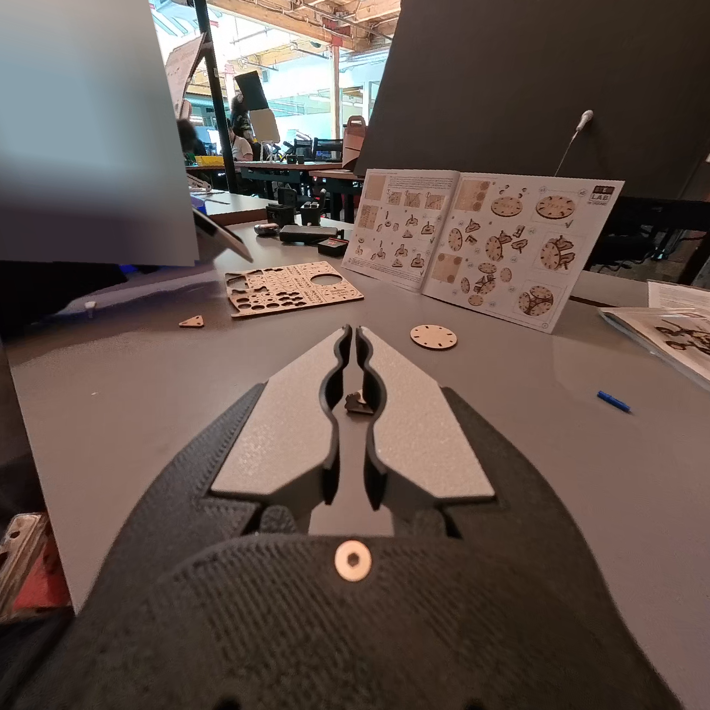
Pixel x=459, y=435 or pixel x=288, y=145: which one is nearer the camera?
Answer:
pixel x=459, y=435
What depth would a depth sensor at the camera report for pixel x=667, y=98? Measure in cm.
Answer:
29.7 centimeters
Of the two, pixel x=696, y=148 and pixel x=482, y=13, which is closest to the camera?
Answer:
pixel x=696, y=148
depth of pixel x=265, y=423 relative to pixel x=155, y=593, how much more
Measure in cm.
Answer:
3.5 centimeters
What's the length of the vector from pixel x=482, y=13 to pixel x=288, y=145? Measure in cm.
Answer:
360.6 centimeters
how far is pixel x=459, y=435 from pixel x=155, y=593 in real life
Measure in cm.
Answer:
6.8 centimeters
